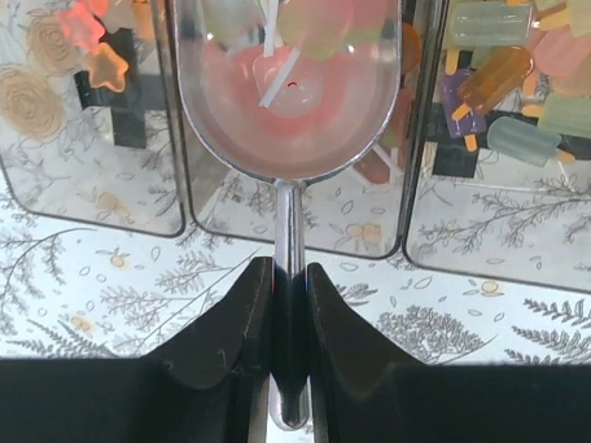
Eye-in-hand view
1. Depth of pixel column 397, row 330 from the viewer? Round it. Say it as you would aloud.
Twenty-nine centimetres
2. What is the depth value of pixel column 135, row 14? Round it. Say it as you would aloud.
Twenty centimetres
3. Checking: how far is pixel column 130, row 57 from my camera right now? Round it. Say it as you would aloud.
Twenty-two centimetres
